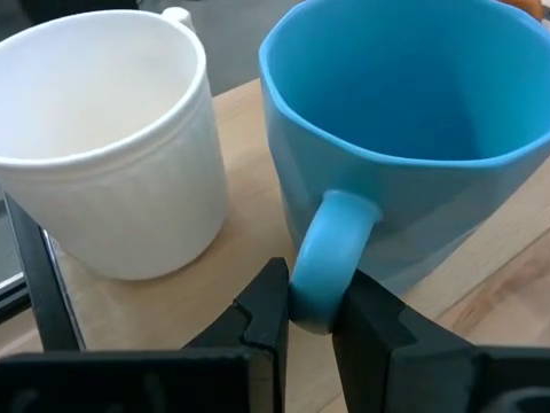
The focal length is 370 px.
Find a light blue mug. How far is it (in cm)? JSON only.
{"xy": [423, 90], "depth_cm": 15.5}
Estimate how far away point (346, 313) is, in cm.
8.1
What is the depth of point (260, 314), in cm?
7.1
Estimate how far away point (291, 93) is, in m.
0.141
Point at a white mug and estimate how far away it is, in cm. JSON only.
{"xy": [79, 118], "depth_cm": 17.1}
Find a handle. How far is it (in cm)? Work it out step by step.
Position in the image: (346, 216)
Opposite edges: (299, 325), (357, 195)
Size in the image = sqrt((357 - 299)**2 + (325 - 195)**2) = 142 px
Actual size ~ 3.6 cm
Distance from the camera = focal length * actual size / size in the image = 370 * 3.6 / 142 = 9.4 cm
